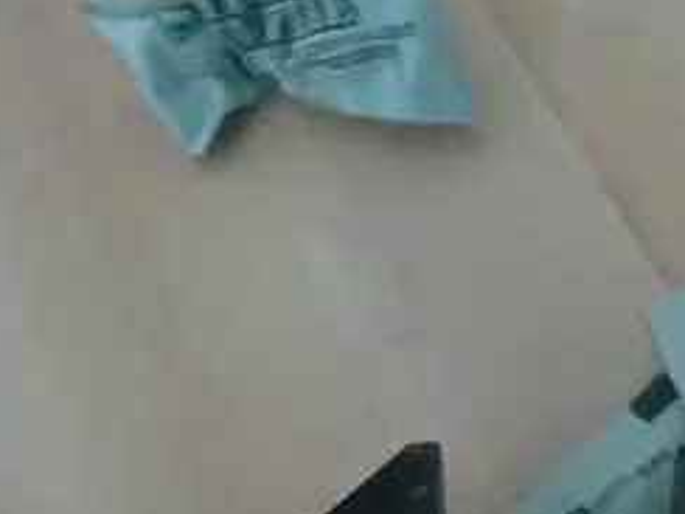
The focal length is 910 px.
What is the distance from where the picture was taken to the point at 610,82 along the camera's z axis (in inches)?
5.11

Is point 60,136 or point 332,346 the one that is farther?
point 60,136

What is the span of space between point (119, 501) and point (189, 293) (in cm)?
3.0

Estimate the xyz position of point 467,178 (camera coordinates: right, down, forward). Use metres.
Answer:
(0.018, -0.011, 0.130)

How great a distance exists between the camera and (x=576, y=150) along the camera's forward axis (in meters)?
0.13

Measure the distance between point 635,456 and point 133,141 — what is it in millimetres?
87

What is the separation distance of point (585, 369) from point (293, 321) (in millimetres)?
41

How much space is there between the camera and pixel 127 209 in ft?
0.46

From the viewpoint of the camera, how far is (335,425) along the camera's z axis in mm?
122

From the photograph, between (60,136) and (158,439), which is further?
(60,136)

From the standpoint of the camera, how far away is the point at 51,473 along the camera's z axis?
5.10 inches

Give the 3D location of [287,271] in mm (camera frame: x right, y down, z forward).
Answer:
(-7, 2, 132)

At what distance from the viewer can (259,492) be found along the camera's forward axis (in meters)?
0.12

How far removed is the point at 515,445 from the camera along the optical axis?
11.5 centimetres

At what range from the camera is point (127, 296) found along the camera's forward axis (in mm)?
136

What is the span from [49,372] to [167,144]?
3.7 centimetres

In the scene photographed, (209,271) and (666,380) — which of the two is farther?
(209,271)

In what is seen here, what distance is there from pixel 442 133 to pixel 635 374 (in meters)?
0.04

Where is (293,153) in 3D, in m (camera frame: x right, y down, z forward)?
(-0.007, -0.015, 0.138)

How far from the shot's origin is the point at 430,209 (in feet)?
0.42

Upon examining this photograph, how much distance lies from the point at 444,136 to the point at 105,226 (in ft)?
0.17
